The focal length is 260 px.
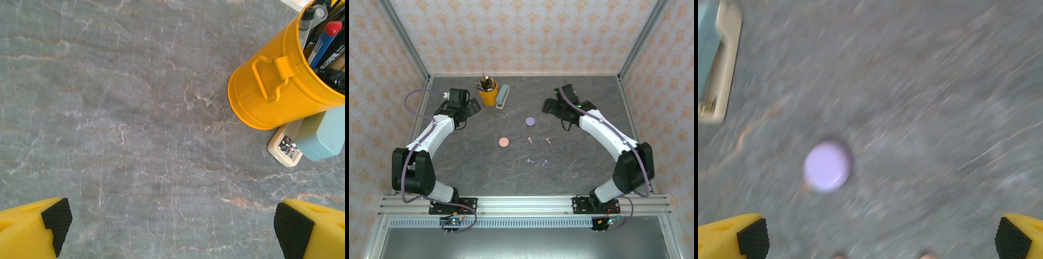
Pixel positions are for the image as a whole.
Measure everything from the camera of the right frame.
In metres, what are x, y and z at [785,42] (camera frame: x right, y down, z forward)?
(-0.108, -0.110, 0.333)

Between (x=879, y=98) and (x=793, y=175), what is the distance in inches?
5.18

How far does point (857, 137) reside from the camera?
0.921ft

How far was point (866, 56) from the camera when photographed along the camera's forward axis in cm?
29.0

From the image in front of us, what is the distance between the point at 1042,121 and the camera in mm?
222

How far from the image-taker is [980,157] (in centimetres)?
23.6

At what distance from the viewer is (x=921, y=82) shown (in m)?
0.264

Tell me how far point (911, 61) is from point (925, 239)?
176 millimetres

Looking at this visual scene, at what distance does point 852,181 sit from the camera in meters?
0.276

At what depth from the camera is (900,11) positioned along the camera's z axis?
0.283 metres

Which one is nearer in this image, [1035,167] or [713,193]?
[1035,167]

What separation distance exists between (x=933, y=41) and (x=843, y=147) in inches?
5.71

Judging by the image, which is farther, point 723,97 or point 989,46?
point 723,97

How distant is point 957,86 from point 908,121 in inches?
2.32

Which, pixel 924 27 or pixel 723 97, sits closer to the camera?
pixel 924 27

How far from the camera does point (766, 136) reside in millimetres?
322

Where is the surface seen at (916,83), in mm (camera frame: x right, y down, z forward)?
(47, -47, 266)
